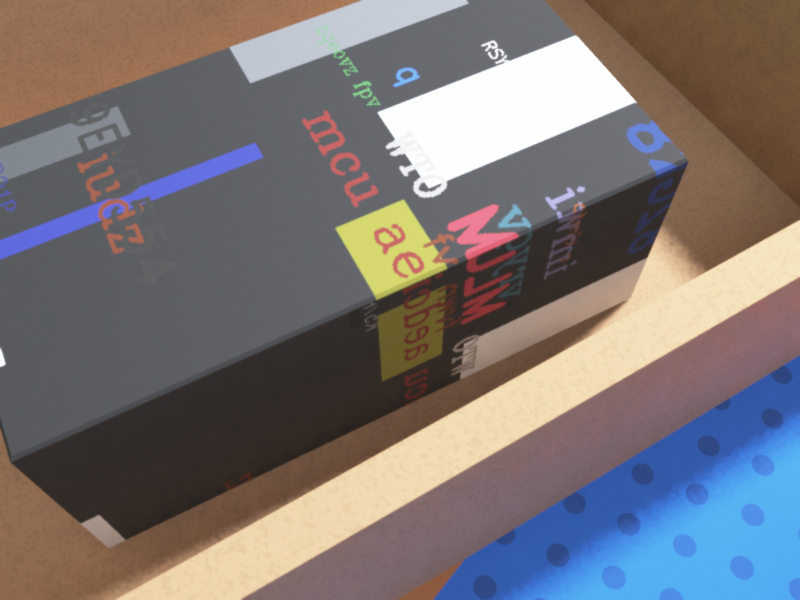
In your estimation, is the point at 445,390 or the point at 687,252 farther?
the point at 687,252

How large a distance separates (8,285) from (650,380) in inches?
5.59

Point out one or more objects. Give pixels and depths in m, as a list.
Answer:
- box (305,243): 0.194 m

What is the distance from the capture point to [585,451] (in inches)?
7.91

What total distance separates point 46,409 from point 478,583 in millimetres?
116

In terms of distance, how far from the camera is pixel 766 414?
9.65 inches

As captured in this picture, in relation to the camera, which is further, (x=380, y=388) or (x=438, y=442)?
(x=380, y=388)

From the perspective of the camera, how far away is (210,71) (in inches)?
8.74

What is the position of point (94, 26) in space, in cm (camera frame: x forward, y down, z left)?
(26.6, -8.6, 9.6)

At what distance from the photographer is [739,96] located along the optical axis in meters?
0.280

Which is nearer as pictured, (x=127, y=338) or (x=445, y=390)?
(x=127, y=338)

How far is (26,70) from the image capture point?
0.871ft

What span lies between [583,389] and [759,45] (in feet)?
0.509

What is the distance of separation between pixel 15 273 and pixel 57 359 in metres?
0.026

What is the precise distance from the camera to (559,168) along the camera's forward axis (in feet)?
0.669

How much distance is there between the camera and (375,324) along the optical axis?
195mm

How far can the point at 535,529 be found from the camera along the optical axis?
22.9cm

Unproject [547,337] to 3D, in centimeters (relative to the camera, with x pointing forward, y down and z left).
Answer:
(25.3, 1.1, -4.4)
